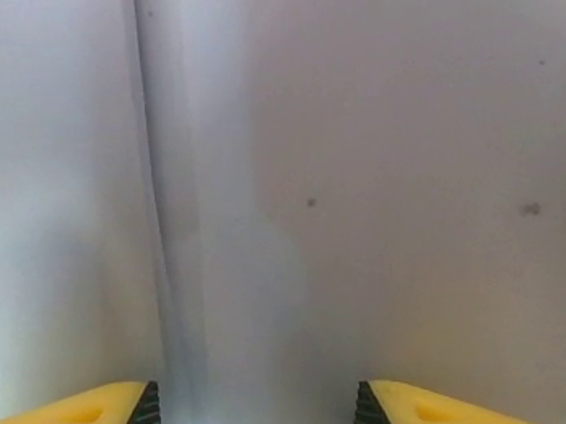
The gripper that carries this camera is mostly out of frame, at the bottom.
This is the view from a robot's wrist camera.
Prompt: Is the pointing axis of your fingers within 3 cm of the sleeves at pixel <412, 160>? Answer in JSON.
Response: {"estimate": false}

